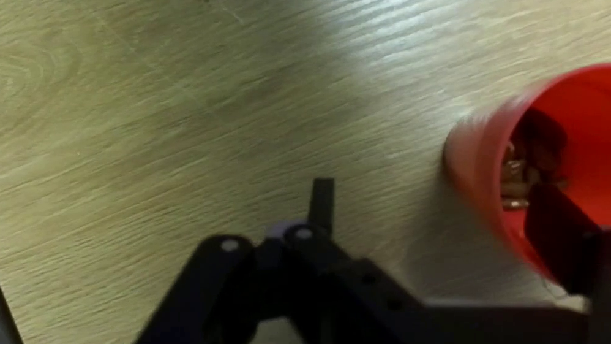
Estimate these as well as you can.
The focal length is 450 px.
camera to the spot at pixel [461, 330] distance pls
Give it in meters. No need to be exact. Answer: 0.08m
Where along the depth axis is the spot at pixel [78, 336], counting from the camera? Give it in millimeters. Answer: 277mm
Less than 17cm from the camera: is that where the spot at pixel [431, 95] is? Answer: no
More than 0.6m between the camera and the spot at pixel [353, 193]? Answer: no
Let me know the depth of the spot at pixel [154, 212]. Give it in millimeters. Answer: 266mm
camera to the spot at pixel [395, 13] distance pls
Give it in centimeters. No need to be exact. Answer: 24cm
